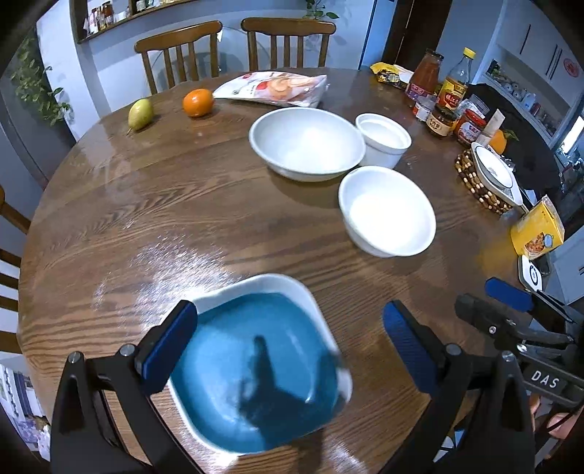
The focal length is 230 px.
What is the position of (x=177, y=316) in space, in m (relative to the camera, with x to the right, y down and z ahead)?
(-0.054, 0.036, 0.089)

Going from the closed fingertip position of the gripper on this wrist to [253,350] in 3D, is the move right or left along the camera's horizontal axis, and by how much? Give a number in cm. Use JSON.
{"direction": "left", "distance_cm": 3.4}

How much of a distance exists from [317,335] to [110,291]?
0.778 feet

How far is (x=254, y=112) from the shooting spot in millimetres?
371

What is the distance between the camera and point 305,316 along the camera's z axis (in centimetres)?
17.8

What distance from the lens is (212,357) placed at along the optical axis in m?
0.167

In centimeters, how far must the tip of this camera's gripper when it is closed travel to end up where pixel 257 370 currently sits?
9.4

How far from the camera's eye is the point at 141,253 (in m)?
0.222

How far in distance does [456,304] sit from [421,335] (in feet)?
0.275

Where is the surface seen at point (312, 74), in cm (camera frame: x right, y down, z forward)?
(5.3, -45.9, 50.2)

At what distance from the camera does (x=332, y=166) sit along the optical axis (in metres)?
0.292

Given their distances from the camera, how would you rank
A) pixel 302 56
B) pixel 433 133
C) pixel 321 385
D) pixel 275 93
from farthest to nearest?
pixel 302 56
pixel 433 133
pixel 275 93
pixel 321 385

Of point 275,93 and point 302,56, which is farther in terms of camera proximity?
point 302,56

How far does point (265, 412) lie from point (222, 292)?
11.5 centimetres

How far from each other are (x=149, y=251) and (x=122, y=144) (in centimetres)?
28.1

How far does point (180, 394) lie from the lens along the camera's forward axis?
0.450 feet

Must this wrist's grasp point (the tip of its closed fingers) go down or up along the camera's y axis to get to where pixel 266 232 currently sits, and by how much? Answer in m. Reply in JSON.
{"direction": "up", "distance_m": 0.041}

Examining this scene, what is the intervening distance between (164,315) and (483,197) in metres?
0.540

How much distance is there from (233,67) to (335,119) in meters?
1.249

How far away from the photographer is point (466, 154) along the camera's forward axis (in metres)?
0.348

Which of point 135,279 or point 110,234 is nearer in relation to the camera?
point 135,279

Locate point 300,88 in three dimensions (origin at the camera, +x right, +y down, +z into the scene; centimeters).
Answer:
(1.3, -26.6, 33.2)

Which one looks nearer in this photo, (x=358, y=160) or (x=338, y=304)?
(x=338, y=304)

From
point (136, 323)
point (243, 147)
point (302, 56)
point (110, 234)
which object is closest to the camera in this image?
point (136, 323)

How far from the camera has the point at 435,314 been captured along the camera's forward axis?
0.215 metres

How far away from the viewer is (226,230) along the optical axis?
0.805ft

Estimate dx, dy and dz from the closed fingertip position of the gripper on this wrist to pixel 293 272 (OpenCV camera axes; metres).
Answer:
(0.001, 0.001, 0.098)
